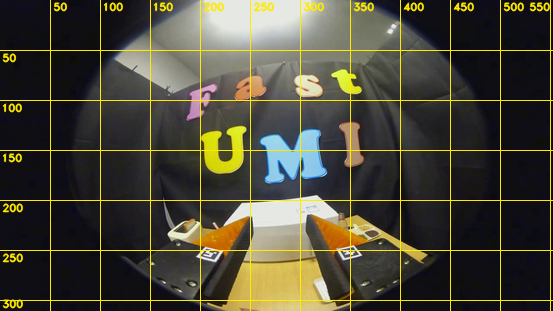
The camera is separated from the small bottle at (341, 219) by 45.8cm.
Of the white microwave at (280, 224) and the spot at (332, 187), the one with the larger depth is the spot at (332, 187).
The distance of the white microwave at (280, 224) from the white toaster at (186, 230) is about 47.9cm.
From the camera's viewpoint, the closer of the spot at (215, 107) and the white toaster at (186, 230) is the white toaster at (186, 230).
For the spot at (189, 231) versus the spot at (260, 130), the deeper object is the spot at (260, 130).
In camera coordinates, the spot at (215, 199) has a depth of 80.7cm.
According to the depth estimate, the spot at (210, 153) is 80.9cm from the camera.
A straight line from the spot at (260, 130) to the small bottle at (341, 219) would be 67.5cm long.
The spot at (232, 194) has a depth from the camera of 80.3cm.
